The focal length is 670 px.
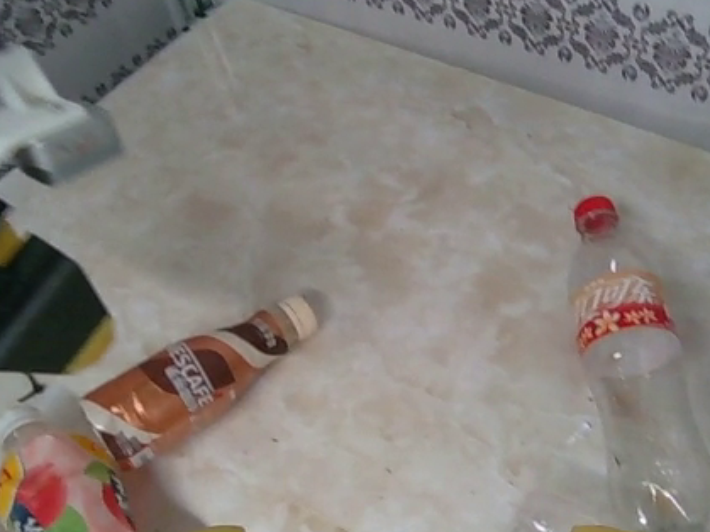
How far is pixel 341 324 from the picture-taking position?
50.7cm

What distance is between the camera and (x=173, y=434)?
1.438 ft

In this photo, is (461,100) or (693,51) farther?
(461,100)

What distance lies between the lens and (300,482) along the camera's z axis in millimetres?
436

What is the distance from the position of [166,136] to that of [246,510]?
15.61 inches

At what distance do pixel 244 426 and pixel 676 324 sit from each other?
12.34 inches

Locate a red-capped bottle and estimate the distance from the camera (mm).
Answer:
(636, 383), 388 mm

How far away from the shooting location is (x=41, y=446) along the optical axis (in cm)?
41.5

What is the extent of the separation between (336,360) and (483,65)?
339 mm

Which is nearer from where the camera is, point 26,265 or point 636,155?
point 26,265

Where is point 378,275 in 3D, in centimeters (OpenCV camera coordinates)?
(1.9, 0.8, 52.9)

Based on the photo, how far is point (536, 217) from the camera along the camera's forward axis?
535 millimetres

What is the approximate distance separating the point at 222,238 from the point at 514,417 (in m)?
0.29

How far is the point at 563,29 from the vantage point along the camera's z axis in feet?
1.87

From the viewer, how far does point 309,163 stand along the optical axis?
621mm

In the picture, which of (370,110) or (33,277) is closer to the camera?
(33,277)

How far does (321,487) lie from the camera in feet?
1.41

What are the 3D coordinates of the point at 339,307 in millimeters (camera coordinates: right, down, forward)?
(-11, 32, 516)
